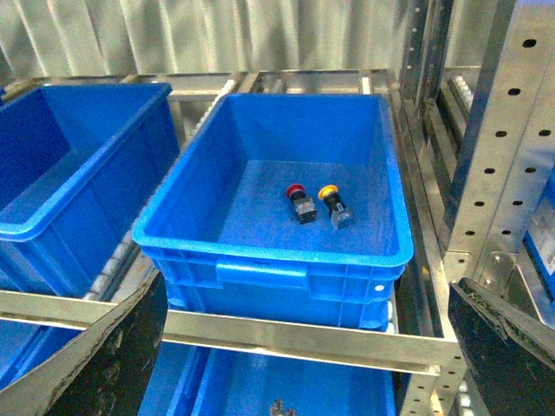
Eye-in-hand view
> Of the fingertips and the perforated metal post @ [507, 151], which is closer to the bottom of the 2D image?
The fingertips.
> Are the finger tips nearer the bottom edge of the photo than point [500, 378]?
No.
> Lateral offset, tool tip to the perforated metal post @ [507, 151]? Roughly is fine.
Right by 23 cm.
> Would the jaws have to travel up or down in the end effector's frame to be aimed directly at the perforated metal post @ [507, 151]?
Down.
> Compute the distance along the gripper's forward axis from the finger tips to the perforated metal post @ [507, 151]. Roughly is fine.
27 cm.
